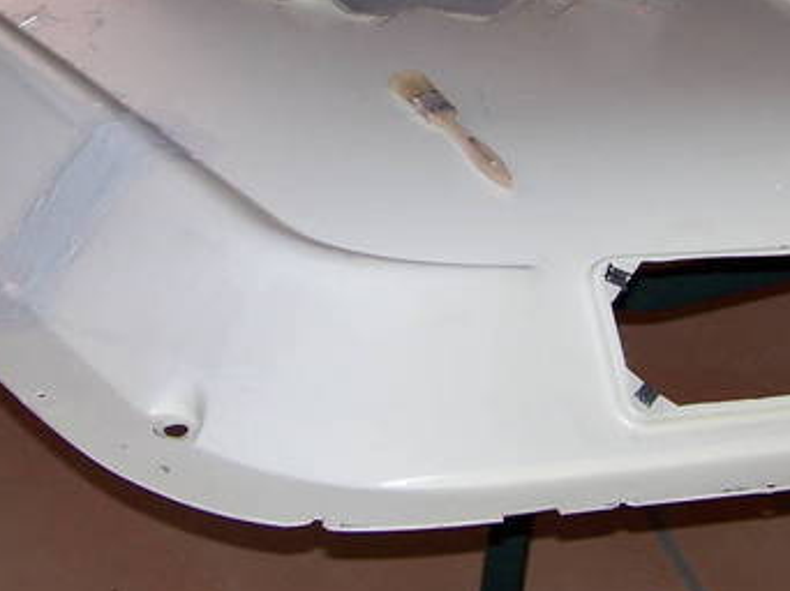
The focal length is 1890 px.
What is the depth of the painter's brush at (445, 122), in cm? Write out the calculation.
Edge pixels: (399, 73), (512, 182)
Actual span parallel to the image plane ~ 11.4 cm
Span in pixels = sqrt((512 - 399)**2 + (182 - 73)**2) = 157 px
Distance from the camera = focal length * actual span / span in pixels = 1890 * 11.4 / 157 = 137.2 cm
